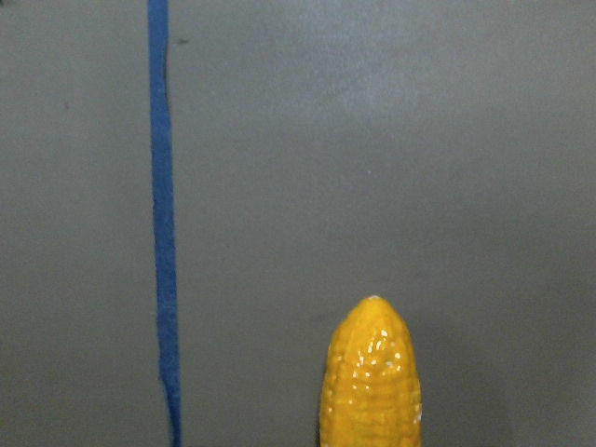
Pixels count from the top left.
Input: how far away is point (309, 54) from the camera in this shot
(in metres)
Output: That's 0.201 metres.
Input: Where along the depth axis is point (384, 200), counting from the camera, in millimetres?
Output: Its depth is about 196 millimetres.
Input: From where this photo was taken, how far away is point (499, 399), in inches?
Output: 7.5 inches from the camera.
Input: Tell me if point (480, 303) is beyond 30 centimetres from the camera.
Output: No
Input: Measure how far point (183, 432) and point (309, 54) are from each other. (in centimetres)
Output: About 18.4 centimetres apart.
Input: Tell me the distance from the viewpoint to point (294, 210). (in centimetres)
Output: Point (294, 210) sits about 19.8 centimetres away.
